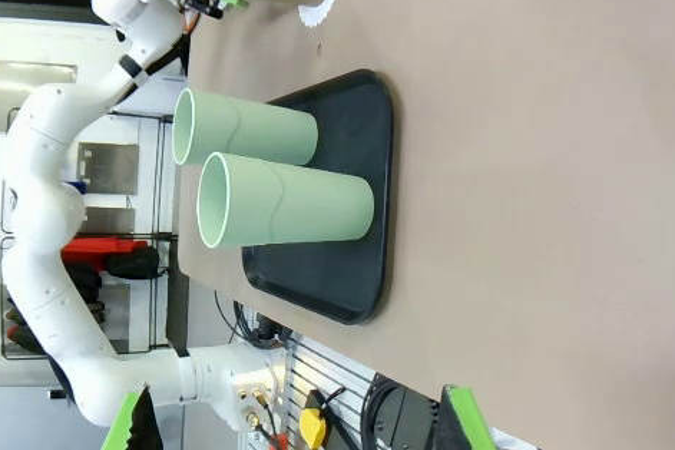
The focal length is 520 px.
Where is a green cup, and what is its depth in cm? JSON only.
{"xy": [255, 201], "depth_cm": 44.1}
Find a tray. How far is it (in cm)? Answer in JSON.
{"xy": [331, 278], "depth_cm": 58.2}
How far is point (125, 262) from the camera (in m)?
4.04
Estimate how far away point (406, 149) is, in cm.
46.8
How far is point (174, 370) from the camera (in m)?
0.95
